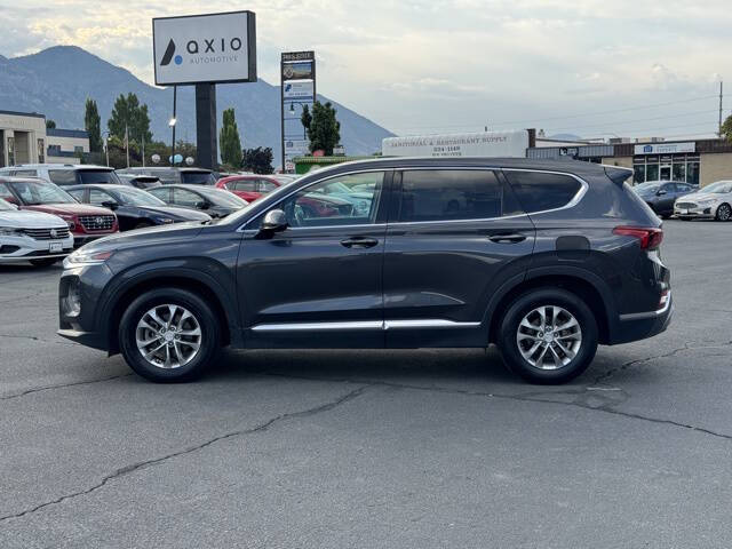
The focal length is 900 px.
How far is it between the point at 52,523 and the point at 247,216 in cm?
331

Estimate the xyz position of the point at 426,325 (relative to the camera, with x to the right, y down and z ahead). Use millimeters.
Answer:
(458, 388, 6855)

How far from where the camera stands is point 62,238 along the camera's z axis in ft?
51.8

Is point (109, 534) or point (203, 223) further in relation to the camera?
point (203, 223)

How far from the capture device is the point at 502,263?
686 centimetres

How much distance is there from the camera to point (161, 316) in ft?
23.2

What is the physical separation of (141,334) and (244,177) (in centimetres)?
2013

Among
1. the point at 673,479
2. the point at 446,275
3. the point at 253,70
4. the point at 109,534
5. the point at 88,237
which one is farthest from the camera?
the point at 253,70

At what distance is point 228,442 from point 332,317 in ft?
5.48

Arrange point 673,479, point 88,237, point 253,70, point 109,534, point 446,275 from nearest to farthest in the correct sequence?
point 109,534 < point 673,479 < point 446,275 < point 88,237 < point 253,70

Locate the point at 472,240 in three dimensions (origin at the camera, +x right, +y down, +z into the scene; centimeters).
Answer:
(82, -26, 688)

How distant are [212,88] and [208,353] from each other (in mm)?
40601

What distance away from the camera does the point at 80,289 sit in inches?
280

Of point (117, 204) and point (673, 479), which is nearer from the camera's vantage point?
point (673, 479)

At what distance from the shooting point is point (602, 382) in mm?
7090

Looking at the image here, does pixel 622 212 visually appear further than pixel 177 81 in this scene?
No

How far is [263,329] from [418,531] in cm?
312

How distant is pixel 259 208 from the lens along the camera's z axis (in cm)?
705

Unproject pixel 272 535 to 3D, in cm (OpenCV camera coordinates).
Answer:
(-42, 117, 404)

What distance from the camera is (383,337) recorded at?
6879mm

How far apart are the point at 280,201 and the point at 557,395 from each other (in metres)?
2.59

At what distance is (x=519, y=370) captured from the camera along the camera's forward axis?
22.7 feet

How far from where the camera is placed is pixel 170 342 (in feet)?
23.0
